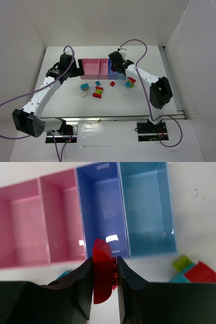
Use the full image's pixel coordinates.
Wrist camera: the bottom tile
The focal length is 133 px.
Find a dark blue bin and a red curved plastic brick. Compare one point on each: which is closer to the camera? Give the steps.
Dark blue bin: at (101, 206), depth ≈ 28.9 cm
Red curved plastic brick: at (101, 255), depth ≈ 11.9 cm
Compare the depths: 11.9 < 28.9
Closer: red curved plastic brick
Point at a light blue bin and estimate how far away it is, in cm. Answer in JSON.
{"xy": [145, 206], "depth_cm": 27.3}
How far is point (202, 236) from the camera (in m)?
0.26
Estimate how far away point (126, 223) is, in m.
0.21
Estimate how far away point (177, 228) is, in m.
0.26
